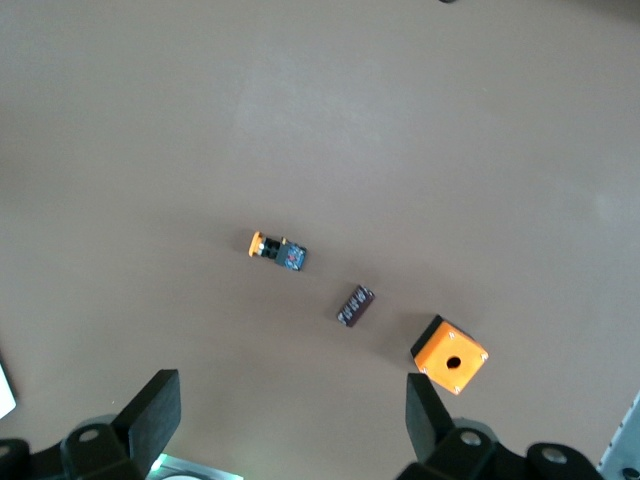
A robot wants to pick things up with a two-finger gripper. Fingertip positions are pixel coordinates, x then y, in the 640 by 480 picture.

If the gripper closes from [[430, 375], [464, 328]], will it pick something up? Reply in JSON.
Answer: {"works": true}

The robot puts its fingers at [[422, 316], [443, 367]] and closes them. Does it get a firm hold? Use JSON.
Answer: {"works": false, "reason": "finger_hits_object"}

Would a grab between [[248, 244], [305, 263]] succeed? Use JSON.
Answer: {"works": true}

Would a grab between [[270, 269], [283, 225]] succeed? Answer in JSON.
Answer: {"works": true}

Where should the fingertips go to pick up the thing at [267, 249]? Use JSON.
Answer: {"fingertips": [[273, 265], [285, 231]]}

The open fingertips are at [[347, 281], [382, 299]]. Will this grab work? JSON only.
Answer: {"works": true}

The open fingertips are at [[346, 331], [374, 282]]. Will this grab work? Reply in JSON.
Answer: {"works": true}

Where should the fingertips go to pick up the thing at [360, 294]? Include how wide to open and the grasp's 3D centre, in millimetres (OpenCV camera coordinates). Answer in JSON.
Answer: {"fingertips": [[342, 295], [368, 313]], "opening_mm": 48, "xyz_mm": [51, 97, 596]}

